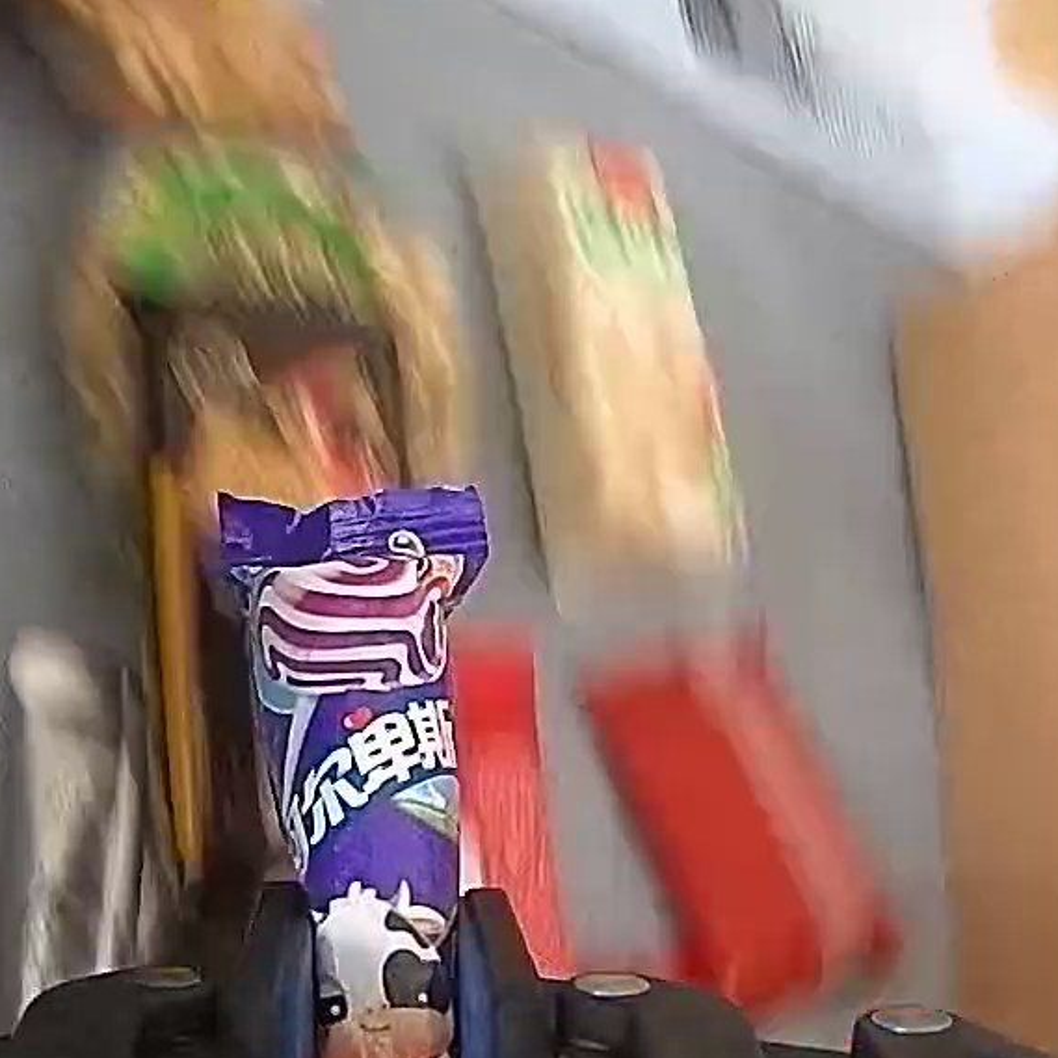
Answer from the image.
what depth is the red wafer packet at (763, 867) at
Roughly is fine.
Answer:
27 centimetres
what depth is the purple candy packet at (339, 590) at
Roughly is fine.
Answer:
14 centimetres
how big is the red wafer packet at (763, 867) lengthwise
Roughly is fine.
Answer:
8 centimetres
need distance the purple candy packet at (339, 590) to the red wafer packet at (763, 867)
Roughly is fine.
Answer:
16 centimetres
